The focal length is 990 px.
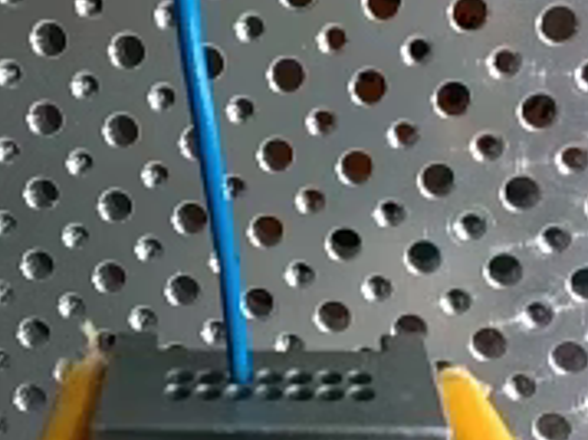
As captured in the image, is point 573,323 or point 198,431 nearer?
point 198,431

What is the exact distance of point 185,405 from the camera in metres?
0.11

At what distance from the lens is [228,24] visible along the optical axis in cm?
23.9

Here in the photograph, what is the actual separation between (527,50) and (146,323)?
0.12 m

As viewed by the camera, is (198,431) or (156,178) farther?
(156,178)

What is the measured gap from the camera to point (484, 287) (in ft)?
0.82

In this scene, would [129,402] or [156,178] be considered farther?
[156,178]

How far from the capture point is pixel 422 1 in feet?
0.76

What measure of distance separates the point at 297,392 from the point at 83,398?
0.03m

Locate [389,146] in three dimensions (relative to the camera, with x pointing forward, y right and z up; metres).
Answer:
(0.243, 0.023, 0.018)

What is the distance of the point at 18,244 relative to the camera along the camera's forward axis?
26.2 centimetres

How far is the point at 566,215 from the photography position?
242mm

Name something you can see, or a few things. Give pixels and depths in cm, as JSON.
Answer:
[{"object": "dark connector", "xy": [274, 402], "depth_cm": 10.8}]

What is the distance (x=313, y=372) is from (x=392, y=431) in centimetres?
1.2

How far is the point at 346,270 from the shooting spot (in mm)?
253

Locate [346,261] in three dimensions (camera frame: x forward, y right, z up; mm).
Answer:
(252, 13, -11)

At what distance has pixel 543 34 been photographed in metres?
0.23

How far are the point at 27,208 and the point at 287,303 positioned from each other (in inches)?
2.87
